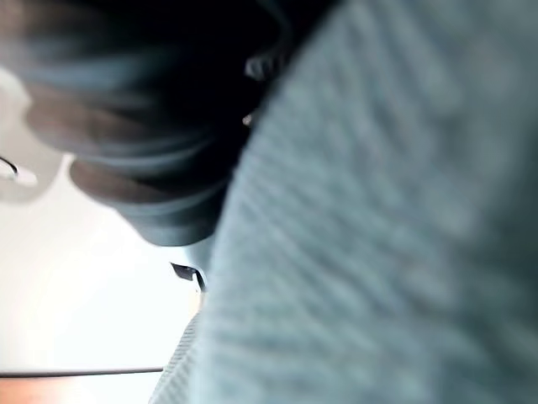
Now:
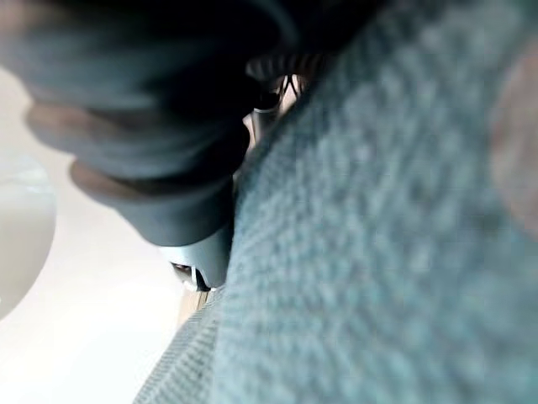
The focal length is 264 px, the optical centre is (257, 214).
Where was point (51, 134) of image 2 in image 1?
on the gripper
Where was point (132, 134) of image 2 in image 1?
on the gripper
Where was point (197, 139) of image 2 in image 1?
on the gripper
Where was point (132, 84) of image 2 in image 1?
on the gripper
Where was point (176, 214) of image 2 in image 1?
on the gripper
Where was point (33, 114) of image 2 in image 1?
on the gripper
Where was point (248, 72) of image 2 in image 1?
on the gripper
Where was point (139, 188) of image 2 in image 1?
on the gripper
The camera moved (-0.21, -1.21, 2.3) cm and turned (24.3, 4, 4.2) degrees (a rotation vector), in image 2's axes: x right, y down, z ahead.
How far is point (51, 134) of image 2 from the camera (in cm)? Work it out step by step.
In image 1: it moves with the camera, so can't triangulate
Depth by eye ≈ 6.8 cm
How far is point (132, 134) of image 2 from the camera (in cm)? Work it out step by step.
In image 1: it moves with the camera, so can't triangulate
Depth by eye ≈ 6.1 cm
